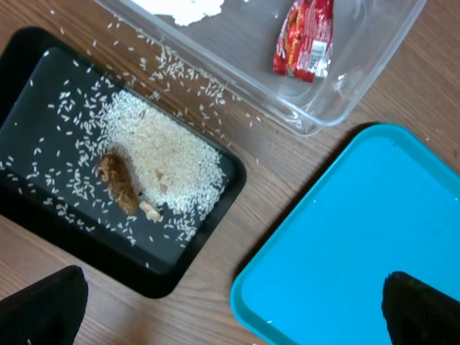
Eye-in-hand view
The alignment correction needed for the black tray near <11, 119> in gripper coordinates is 25.0 cm left and 2.3 cm down.
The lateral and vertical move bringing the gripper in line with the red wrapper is 7.0 cm right and 5.6 cm up.
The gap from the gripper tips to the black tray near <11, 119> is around 36.2 cm.
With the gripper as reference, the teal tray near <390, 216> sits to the right.
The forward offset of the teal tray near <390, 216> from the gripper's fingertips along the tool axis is 25.3 cm.
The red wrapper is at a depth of 32.1 cm.
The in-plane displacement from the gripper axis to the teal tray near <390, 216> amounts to 19.0 cm right and 14.5 cm down.
